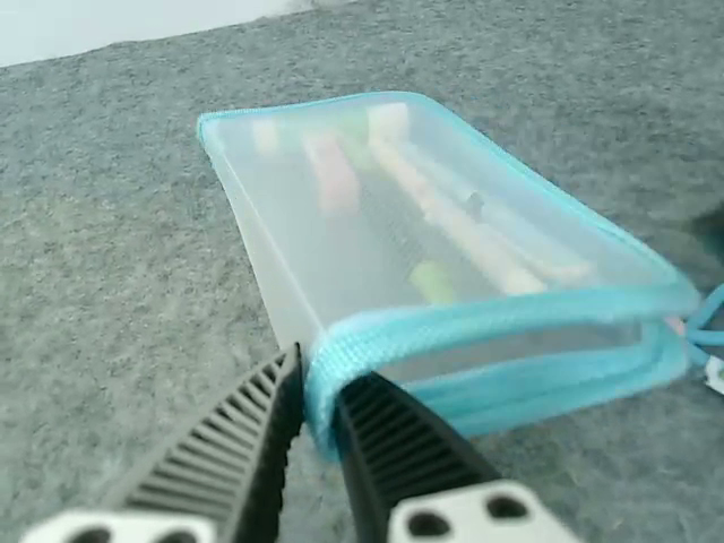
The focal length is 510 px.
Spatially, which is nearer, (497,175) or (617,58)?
(497,175)

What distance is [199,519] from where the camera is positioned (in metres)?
0.07

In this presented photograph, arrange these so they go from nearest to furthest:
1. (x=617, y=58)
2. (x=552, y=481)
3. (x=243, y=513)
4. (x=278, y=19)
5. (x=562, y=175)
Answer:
(x=243, y=513)
(x=552, y=481)
(x=562, y=175)
(x=617, y=58)
(x=278, y=19)

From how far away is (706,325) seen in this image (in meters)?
0.20

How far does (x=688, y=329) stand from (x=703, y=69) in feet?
0.68

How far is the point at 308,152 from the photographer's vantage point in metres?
0.24

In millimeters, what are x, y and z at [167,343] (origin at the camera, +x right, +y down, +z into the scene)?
(-83, 30, 221)

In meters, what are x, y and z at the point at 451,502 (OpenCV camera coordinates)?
(0.013, 0.032, 0.071)

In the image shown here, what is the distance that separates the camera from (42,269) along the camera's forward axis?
10.08 inches

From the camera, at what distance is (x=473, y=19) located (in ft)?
1.25

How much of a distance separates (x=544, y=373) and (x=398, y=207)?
0.313ft

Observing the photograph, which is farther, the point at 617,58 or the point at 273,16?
the point at 273,16

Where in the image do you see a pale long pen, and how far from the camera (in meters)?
[453, 226], 0.197 meters

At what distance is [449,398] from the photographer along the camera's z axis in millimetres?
133

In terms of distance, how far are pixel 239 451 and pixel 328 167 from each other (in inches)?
6.48

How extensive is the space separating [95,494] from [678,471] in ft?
0.66

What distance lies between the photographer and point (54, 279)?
0.25 meters

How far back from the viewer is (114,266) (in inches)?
9.97
